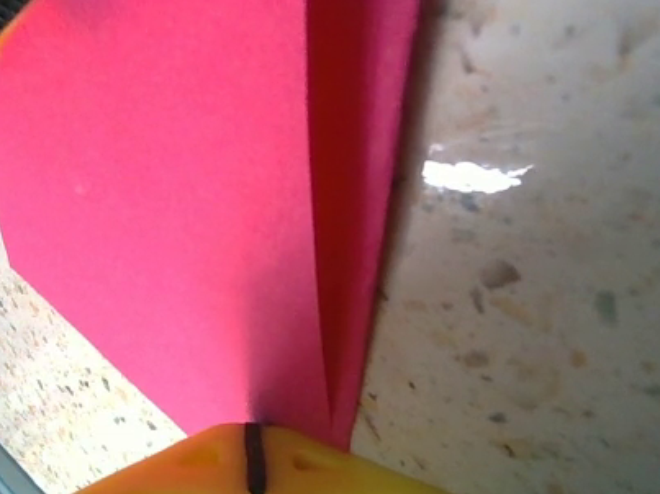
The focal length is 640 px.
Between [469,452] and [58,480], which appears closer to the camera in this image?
[469,452]

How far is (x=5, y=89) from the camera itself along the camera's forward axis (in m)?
0.102

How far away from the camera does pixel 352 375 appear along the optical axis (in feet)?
0.242

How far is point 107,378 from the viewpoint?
12.9 cm

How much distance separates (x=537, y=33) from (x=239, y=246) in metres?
0.044

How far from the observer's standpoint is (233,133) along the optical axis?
70mm

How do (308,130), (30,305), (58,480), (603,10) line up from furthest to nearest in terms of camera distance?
(58,480)
(30,305)
(308,130)
(603,10)

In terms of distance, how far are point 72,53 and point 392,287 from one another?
0.180 feet

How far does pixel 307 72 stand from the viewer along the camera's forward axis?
2.33 inches

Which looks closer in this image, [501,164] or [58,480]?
[501,164]

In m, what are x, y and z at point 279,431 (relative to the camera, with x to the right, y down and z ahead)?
(-0.007, 0.025, 0.086)

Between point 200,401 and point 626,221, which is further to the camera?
point 200,401

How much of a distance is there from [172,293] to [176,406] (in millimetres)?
27

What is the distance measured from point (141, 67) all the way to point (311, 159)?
0.028 meters

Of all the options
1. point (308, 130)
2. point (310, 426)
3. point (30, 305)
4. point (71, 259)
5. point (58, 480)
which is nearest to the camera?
point (308, 130)

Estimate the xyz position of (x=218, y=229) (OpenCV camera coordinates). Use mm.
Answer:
(-14, -2, 79)

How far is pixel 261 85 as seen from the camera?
64 mm

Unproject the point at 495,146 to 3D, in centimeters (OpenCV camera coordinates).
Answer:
(1.3, -0.8, 5.1)

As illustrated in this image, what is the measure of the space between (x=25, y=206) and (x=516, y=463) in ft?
0.319

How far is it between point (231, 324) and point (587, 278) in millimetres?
49

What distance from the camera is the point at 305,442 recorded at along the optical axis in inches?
3.29

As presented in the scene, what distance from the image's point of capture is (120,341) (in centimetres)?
11.5

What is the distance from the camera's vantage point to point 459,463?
69mm
